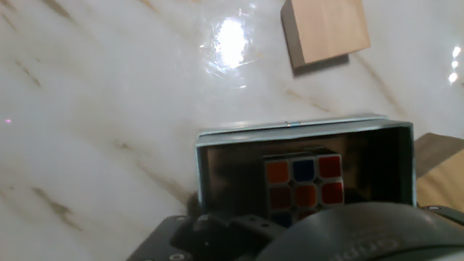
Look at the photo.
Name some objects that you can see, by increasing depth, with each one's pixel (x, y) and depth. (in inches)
wooden block: [316, 30], 9.2 in
rubik's cube: [299, 187], 9.2 in
wooden block: [439, 159], 9.6 in

